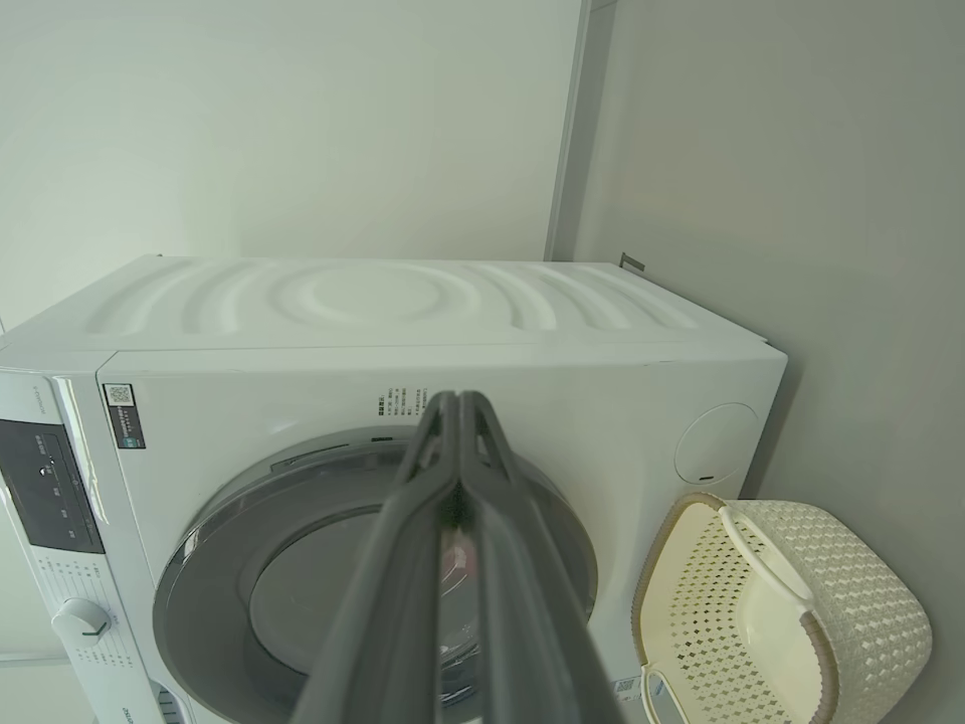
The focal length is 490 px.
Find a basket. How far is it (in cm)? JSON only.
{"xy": [783, 631], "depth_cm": 53.1}
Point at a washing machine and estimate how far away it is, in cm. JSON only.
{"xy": [197, 403], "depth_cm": 43.5}
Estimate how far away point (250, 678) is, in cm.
55.1
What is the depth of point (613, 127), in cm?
93.8
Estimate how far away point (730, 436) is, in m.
0.537
